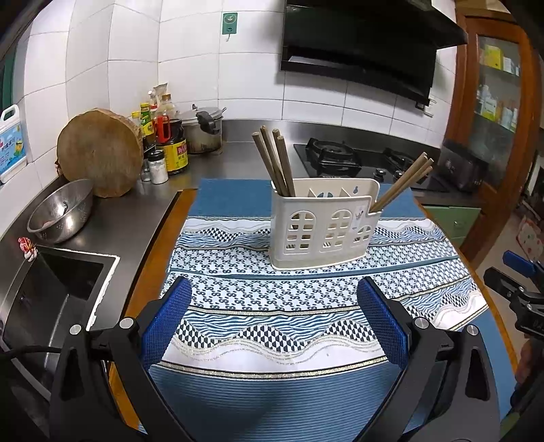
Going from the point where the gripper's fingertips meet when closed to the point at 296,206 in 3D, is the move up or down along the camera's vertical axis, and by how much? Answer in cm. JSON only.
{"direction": "up", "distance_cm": 5.3}

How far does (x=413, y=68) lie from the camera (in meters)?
0.726

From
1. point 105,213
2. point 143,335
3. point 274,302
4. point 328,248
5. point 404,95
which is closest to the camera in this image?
point 143,335

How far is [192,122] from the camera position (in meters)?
0.736

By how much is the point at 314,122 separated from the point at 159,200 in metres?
0.844

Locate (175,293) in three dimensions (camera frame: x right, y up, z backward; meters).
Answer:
(-0.050, -0.038, -0.094)

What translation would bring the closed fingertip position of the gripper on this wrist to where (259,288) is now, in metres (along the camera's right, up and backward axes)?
(-0.023, -0.075, -0.192)

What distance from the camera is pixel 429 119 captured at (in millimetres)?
977

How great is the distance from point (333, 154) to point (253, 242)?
0.585 metres

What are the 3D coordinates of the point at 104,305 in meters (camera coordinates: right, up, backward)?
(-0.313, -0.158, -0.267)

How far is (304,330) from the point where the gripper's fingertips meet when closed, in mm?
194

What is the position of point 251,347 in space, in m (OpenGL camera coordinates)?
(-0.032, -0.174, -0.247)

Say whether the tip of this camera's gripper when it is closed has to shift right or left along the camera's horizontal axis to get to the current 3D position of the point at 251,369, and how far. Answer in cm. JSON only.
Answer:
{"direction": "left", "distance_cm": 2.9}

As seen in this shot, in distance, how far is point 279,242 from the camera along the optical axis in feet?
1.065

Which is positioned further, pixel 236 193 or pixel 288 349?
pixel 236 193

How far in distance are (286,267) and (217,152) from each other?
692 mm

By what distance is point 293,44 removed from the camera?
699mm

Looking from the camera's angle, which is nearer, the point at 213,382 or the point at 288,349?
the point at 213,382

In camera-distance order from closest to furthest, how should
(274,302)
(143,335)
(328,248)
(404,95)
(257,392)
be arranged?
(143,335)
(257,392)
(274,302)
(328,248)
(404,95)

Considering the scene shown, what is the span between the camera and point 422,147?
42.22 inches

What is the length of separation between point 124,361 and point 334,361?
272 millimetres

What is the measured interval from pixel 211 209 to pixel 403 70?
1179 millimetres

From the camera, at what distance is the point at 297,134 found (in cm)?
102.1

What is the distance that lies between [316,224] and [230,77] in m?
0.920

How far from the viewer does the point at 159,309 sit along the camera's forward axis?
0.257ft

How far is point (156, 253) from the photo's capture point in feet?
1.242

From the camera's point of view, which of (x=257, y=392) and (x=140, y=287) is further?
(x=140, y=287)
